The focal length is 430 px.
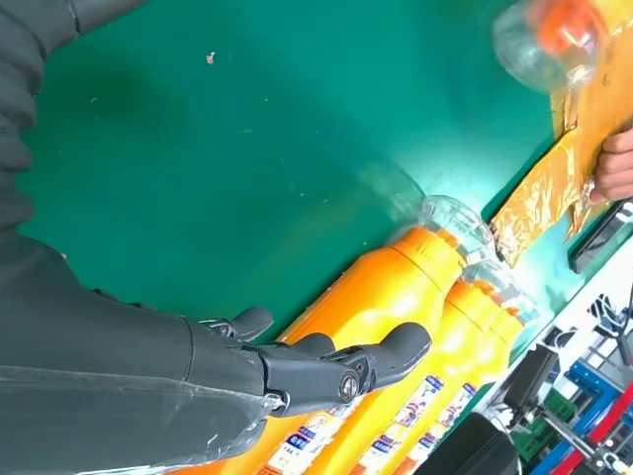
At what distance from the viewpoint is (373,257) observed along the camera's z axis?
290 millimetres

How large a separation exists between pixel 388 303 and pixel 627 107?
37.7 cm

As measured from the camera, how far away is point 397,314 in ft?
0.89

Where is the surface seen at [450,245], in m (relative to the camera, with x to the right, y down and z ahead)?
(0.094, 0.006, 0.296)

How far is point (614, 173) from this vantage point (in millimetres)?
450

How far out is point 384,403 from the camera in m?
0.36

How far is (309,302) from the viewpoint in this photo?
1.020 feet

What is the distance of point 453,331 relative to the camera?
1.226ft

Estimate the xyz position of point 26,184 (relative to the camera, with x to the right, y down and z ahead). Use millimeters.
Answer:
(-114, -21, 168)

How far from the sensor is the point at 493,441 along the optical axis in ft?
2.43

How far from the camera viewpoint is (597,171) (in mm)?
469

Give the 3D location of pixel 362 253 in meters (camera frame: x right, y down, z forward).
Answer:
(0.035, 0.012, 0.319)

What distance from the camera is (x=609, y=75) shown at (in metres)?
0.39
